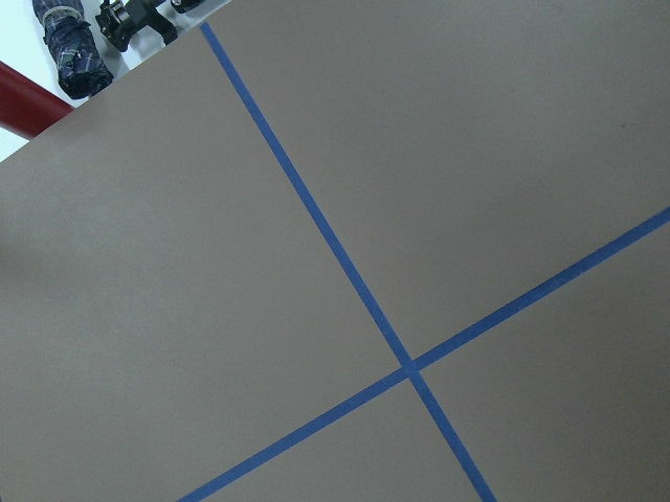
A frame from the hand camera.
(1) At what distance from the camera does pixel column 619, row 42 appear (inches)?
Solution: 16.4 in
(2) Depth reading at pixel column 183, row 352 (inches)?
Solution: 17.6 in
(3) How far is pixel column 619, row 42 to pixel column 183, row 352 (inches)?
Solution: 18.6 in
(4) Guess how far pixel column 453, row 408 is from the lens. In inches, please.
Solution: 15.7 in
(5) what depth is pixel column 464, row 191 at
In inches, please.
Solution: 16.6 in
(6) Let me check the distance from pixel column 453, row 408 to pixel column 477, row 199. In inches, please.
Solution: 7.0 in
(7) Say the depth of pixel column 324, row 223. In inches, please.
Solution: 17.4 in
